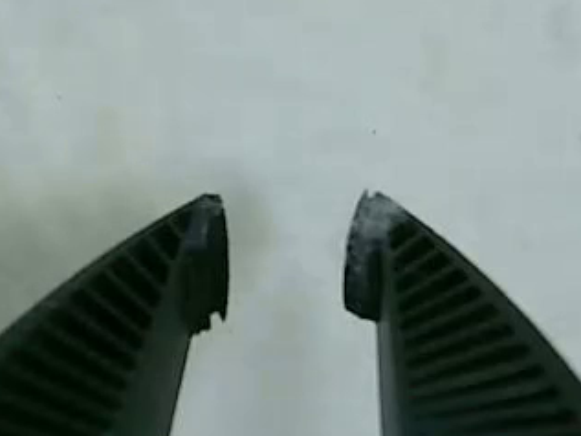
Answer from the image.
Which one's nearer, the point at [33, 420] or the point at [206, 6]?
The point at [33, 420] is the nearer one.
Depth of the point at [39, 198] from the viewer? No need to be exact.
It's 0.14 m away.
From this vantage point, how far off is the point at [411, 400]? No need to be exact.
The point at [411, 400] sits about 0.10 m away.
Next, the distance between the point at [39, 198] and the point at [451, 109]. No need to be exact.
Close to 0.08 m.
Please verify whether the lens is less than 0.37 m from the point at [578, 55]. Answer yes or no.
Yes
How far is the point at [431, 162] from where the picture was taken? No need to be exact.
About 0.16 m.
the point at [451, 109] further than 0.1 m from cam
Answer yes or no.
Yes
